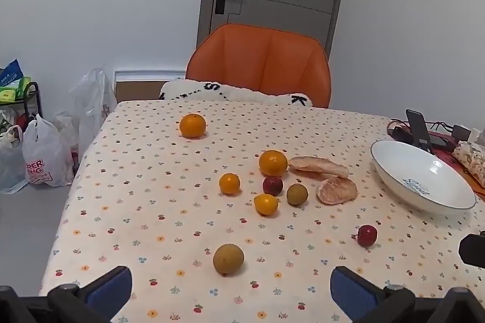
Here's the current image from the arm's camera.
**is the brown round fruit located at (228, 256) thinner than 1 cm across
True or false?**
False.

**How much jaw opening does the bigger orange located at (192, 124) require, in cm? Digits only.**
4.3

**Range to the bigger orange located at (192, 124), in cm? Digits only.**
46.4

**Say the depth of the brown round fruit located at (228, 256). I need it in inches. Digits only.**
10.2

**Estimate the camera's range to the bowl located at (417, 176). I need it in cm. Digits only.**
47.1

